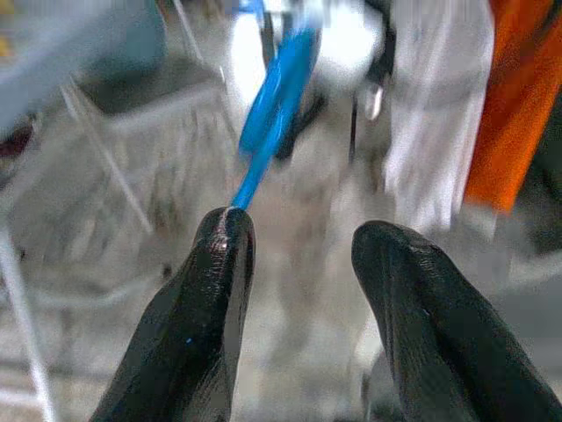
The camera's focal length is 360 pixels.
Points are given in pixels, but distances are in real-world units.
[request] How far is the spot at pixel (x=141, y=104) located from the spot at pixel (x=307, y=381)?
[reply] Approx. 84.3 centimeters.
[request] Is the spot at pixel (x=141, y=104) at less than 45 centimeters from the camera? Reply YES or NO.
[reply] NO.
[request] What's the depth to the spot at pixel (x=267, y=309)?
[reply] Approx. 97.7 centimeters.
